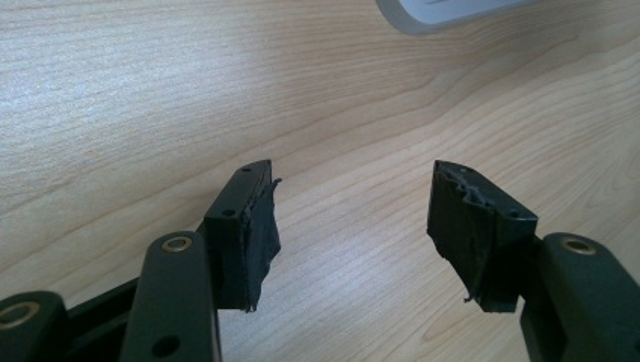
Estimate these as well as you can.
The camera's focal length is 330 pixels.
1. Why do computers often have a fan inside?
The fan moves air over the hot parts to keep them from overheating.
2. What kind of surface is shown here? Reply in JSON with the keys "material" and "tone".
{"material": "wood grain", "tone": "light"}
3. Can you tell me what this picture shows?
Two black gripper fingers are held open above a pale wood-grain surface, with part of a smooth grey object with a rounded corner visible at the top edge.
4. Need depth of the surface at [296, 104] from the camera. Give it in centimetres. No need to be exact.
It's 13cm away.
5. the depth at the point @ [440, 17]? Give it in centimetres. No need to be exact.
About 15cm.
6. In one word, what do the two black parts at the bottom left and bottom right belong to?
Gripper
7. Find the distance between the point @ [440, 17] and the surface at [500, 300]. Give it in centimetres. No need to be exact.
Approximately 13cm.
